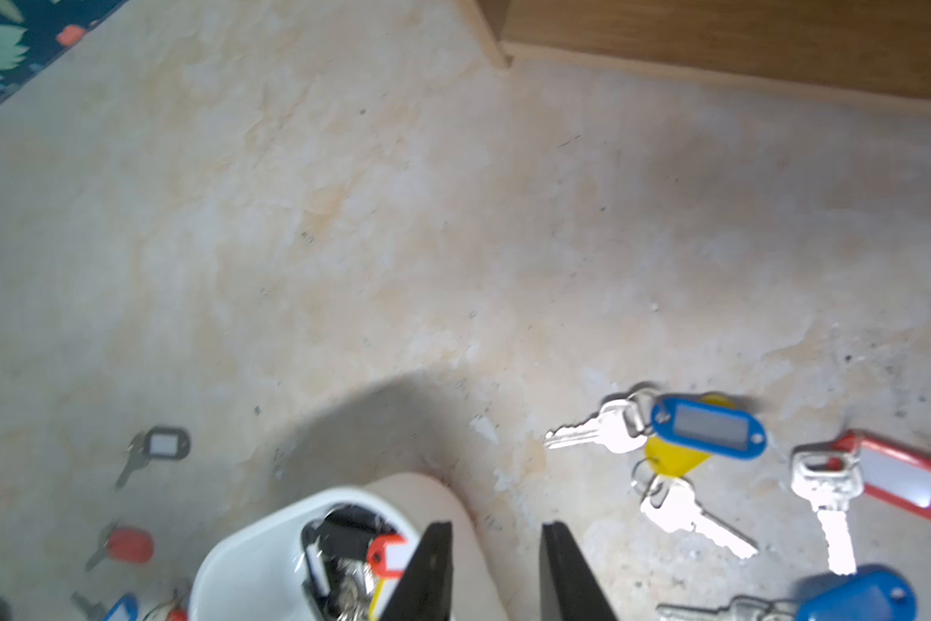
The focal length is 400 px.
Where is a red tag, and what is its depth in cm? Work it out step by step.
Pixel: (909, 480)
Endpoints: (892, 504), (913, 451)
Apparent size = √((913 - 892)² + (504 - 451)²) = 57 px
True size ≈ 2.3 cm
Distance from the camera = focal length · true size / apparent size = 400 · 2.3 / 57 = 16.1 cm
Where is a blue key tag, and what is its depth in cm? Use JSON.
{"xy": [865, 611], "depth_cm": 17.2}
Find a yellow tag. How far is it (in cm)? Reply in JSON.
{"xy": [673, 460], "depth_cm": 19.9}
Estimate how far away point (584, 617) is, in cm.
6.6
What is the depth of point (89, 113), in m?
0.377
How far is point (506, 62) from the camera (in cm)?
22.7
